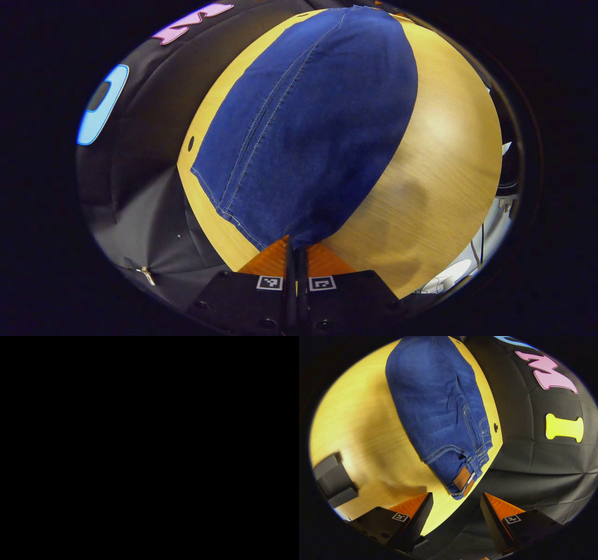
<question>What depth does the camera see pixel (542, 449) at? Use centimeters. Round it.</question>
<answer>Its depth is about 40 centimetres.</answer>
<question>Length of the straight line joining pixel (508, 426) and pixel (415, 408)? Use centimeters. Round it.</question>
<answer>Estimated: 59 centimetres.</answer>
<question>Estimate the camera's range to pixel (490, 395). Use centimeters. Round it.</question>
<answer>I'd estimate 47 centimetres.</answer>
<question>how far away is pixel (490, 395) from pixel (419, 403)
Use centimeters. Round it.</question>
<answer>Close to 50 centimetres.</answer>
